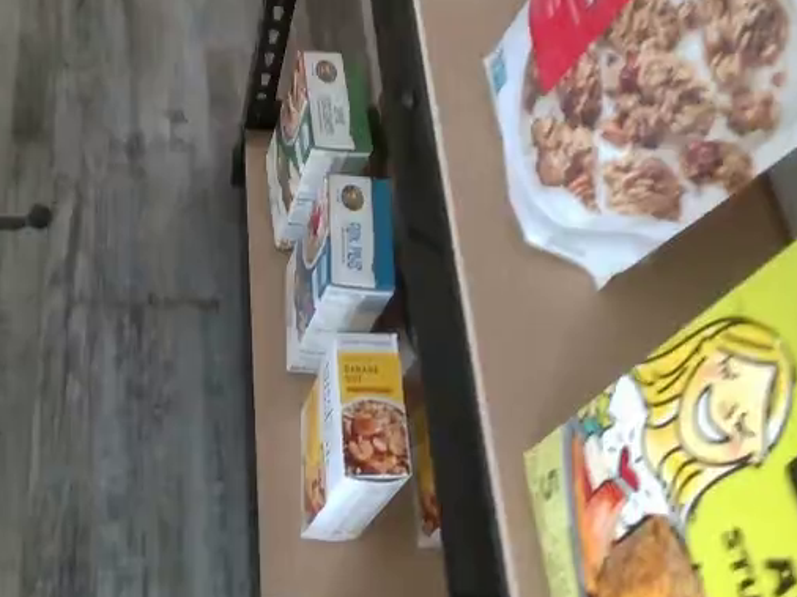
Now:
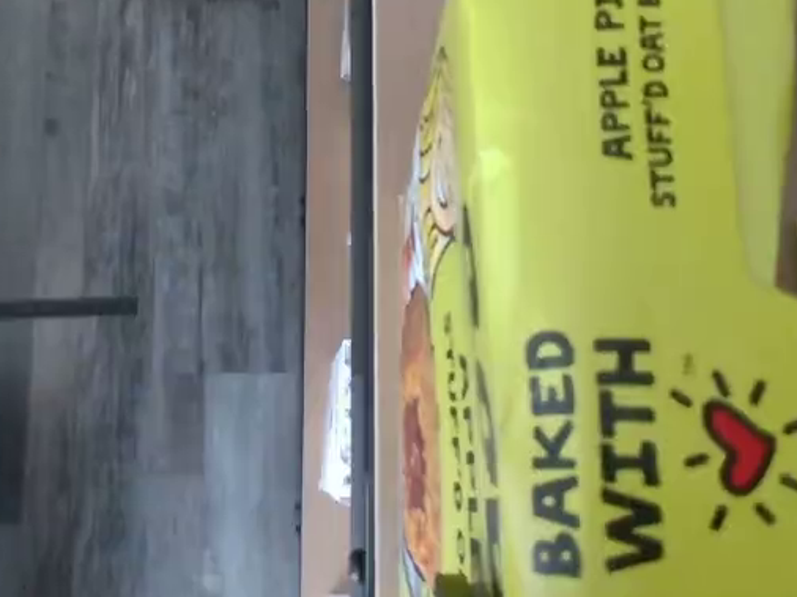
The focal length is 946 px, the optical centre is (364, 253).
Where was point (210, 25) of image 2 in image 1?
[152, 328]
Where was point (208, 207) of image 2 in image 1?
[153, 508]
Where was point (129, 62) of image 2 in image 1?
[73, 366]
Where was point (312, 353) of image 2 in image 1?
out of view
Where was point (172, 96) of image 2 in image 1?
[115, 398]
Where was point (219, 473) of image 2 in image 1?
out of view
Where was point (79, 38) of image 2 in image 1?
[22, 346]
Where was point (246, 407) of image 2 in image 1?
out of view
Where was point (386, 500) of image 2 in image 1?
out of view
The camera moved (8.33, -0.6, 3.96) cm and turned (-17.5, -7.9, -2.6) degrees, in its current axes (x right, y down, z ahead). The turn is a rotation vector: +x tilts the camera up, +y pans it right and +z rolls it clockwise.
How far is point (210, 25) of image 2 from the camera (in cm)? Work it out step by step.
In image 1: (152, 328)
Lens distortion: small
Corrected for the turn = (152, 328) rotated by (17.5, 7.9, 2.6) degrees = (287, 29)
Shift in x = 287 − 210 = 77 px
Pixels from centre = 287 − 364 = -77 px
Depth = (focal length × move right − pixels from centre × move ahead) / shift = (946 × 8.33 − (-77) × 3.96) / 77 = (7880.18 − (-304.92)) / 77 = 8185.1 / 77 = 106.3 cm
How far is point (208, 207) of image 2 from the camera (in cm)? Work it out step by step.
In image 1: (153, 508)
Lens distortion: small
Corrected for the turn = (153, 508) rotated by (17.5, 7.9, 2.6) degrees = (288, 204)
Shift in x = 288 − 208 = 80 px
Pixels from centre = 288 − 364 = -76 px
Depth = (focal length × move right − pixels from centre × move ahead) / shift = (946 × 8.33 − (-76) × 3.96) / 80 = (7880.18 − (-300.96)) / 80 = 8181.14 / 80 = 102.3 cm
